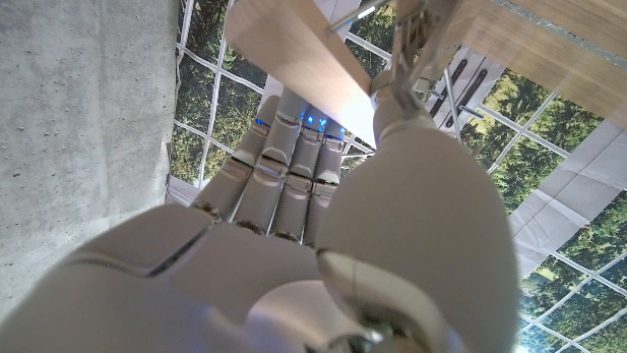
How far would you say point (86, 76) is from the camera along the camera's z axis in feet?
1.520

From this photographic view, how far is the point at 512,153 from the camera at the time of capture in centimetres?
53.8

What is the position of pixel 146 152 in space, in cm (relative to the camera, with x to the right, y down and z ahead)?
(-52.5, -7.0, 69.1)

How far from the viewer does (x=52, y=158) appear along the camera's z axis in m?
0.463

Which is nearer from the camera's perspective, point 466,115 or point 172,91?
point 466,115

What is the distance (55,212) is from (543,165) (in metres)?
1.142

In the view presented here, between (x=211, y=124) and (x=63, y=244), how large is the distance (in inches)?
18.74

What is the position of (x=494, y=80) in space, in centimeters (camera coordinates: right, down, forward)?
(38.0, -18.5, 49.2)

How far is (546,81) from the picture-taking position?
17.20 inches

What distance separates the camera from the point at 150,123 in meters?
0.660

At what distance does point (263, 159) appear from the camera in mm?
111

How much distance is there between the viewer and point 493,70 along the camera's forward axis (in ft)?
1.595

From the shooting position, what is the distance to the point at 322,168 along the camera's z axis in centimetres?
12.6

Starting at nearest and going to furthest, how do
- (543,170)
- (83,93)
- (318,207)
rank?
(318,207) → (83,93) → (543,170)

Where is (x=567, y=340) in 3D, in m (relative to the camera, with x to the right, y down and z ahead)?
(0.752, 0.450, 0.689)

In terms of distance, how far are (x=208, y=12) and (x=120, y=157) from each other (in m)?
0.432

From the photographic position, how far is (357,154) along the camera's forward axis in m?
0.596

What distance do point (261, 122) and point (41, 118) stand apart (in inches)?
23.10

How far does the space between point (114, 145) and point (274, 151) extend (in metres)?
0.696

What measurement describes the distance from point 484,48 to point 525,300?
66.7 cm

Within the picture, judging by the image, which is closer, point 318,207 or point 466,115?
point 318,207

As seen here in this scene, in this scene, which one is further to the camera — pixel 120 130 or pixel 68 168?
pixel 120 130

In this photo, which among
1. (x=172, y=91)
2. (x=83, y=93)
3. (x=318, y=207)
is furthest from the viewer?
(x=172, y=91)
